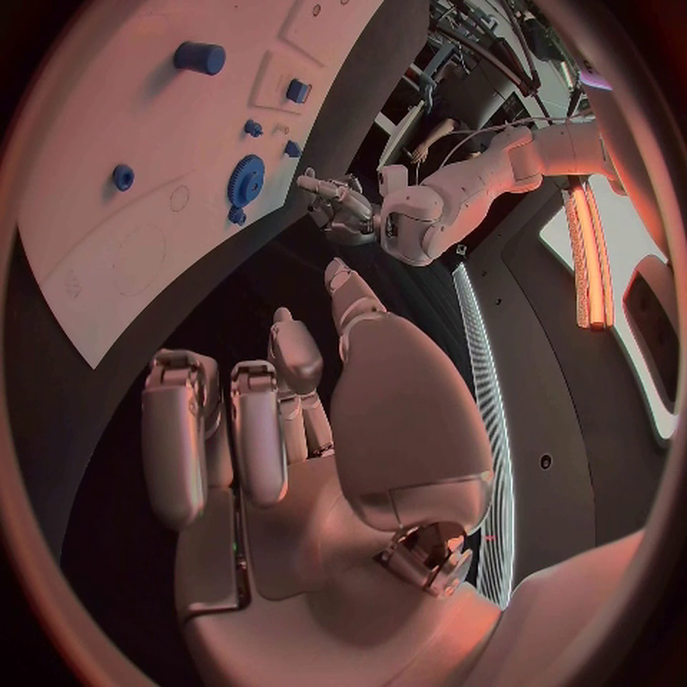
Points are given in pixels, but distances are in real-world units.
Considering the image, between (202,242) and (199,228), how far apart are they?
0.023 m

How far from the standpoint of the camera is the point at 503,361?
1296 mm

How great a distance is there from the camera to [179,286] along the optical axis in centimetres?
20.7

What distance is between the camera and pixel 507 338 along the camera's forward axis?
4.421 ft

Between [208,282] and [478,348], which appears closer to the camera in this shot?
[208,282]

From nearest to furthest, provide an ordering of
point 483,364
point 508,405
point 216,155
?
point 216,155
point 508,405
point 483,364

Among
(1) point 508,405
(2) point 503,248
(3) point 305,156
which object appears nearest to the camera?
(3) point 305,156

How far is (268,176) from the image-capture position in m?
0.247

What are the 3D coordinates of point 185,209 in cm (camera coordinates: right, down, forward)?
(-15.6, -11.0, 14.3)

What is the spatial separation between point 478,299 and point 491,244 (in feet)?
2.956

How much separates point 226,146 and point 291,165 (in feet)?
0.558

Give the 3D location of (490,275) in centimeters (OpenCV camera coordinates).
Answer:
(184.7, -66.1, 185.7)

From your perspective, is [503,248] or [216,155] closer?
[216,155]

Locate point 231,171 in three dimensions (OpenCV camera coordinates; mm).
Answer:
(-124, -161, 171)

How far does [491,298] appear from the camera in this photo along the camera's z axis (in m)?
1.704

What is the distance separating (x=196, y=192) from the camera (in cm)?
14.4

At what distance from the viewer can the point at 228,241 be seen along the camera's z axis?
0.268 metres

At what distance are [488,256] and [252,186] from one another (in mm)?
2877

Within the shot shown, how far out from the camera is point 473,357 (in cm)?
157.8

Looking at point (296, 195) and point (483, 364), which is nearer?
point (296, 195)

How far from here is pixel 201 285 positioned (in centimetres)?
26.0

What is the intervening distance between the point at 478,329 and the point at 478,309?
256 mm

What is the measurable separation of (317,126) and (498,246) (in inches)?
111.47
